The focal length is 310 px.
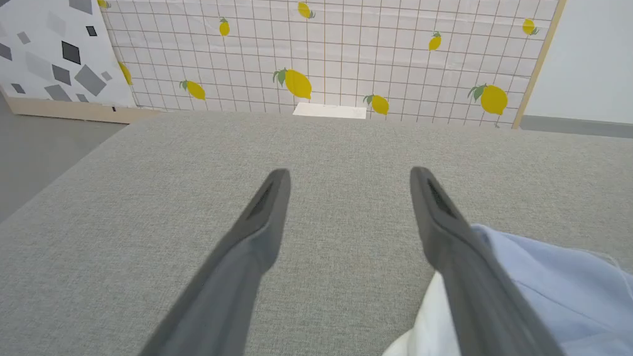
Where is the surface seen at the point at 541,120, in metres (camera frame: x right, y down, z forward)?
(0.816, -0.206, 1.026)

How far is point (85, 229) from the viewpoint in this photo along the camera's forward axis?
0.923ft

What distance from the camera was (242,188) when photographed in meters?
0.310

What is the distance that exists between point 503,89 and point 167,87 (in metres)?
1.033

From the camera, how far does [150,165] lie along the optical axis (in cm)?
35.2

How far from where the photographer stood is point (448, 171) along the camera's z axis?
0.320m

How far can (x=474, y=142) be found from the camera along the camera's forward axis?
1.219 ft

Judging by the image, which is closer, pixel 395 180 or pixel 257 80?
pixel 395 180

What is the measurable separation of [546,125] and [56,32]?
5.418ft

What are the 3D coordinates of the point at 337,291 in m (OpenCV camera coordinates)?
(0.015, 0.080, 0.221)

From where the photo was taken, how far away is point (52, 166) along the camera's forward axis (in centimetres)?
94.6

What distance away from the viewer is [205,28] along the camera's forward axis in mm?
853

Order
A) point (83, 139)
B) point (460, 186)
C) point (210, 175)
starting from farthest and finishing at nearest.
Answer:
point (83, 139)
point (210, 175)
point (460, 186)

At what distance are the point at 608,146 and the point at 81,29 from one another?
128.6 cm

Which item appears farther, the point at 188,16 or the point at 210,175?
the point at 188,16

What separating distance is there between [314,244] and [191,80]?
890 millimetres

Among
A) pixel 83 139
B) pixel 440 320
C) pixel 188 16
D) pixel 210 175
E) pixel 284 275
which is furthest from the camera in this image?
pixel 83 139

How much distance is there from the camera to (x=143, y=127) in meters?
0.438

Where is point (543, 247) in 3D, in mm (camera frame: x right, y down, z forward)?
(176, 55, 225)

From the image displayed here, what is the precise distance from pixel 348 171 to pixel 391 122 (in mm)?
139

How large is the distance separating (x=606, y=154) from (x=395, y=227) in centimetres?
32.4

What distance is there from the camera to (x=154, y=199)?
0.999 feet

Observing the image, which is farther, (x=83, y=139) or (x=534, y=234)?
(x=83, y=139)
